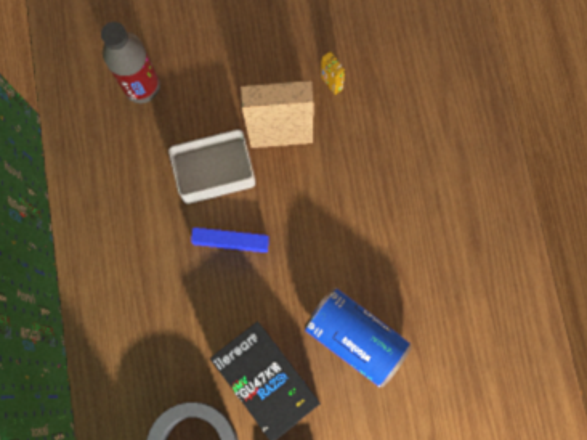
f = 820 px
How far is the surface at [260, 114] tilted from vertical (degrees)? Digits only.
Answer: 1
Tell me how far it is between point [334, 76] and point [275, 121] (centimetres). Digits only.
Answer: 11.3
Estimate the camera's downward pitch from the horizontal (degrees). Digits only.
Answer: 78
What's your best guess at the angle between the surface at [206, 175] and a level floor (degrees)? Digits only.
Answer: 0
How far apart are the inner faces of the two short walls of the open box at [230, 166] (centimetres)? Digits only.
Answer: 9.6
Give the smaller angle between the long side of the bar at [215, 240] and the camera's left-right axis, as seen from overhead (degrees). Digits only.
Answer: 6
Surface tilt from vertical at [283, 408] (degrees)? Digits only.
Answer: 90
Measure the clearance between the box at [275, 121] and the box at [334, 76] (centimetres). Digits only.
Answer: 5.2
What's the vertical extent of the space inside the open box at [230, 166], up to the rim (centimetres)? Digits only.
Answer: 3.9
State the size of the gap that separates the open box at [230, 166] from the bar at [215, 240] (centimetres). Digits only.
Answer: 3.9
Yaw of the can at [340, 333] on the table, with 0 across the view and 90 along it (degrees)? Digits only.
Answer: 37
